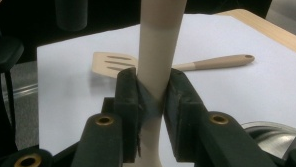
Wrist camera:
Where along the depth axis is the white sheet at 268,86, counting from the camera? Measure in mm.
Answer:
Roughly 391 mm from the viewpoint.
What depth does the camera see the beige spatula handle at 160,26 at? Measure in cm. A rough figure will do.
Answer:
It's 8 cm away.
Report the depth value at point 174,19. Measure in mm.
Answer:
I'd estimate 77 mm.
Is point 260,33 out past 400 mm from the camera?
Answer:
Yes.
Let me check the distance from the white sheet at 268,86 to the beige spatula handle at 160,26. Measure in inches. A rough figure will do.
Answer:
Roughly 15 in in a straight line.
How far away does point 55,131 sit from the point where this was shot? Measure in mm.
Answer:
Maybe 329 mm.
